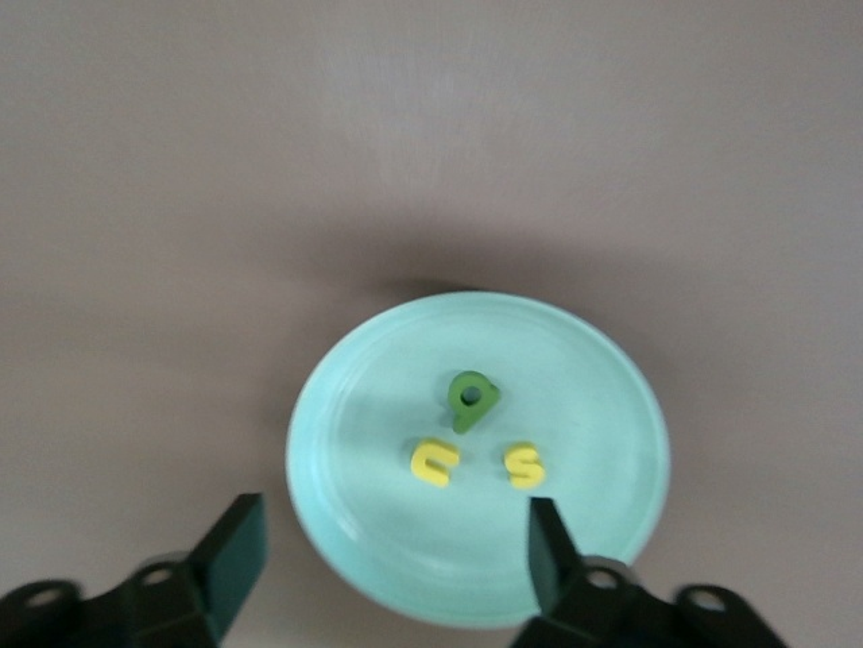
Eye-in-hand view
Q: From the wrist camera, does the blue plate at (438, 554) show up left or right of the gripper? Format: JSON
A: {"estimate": "right"}
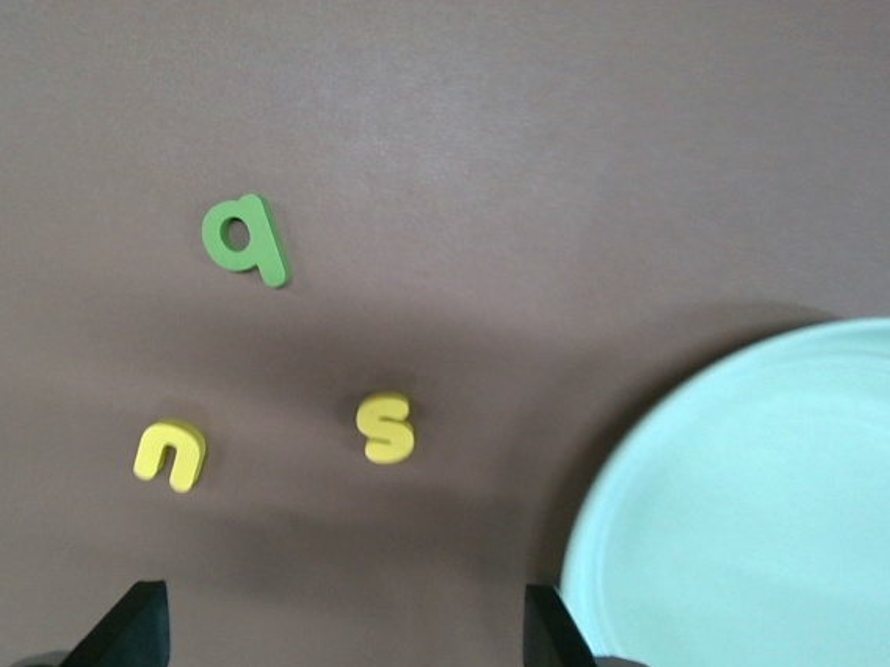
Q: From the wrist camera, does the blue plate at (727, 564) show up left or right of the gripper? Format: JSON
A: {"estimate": "right"}
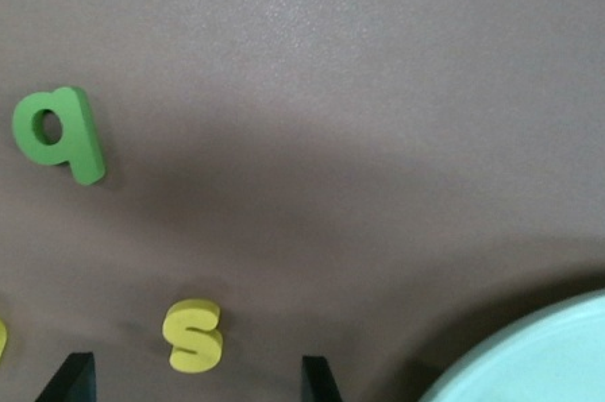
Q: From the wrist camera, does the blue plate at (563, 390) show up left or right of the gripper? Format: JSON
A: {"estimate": "right"}
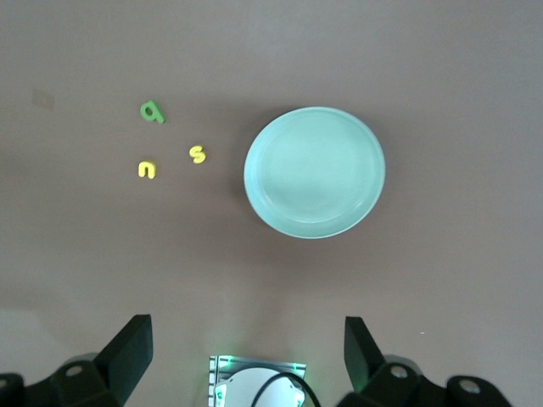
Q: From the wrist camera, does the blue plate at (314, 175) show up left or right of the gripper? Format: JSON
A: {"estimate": "right"}
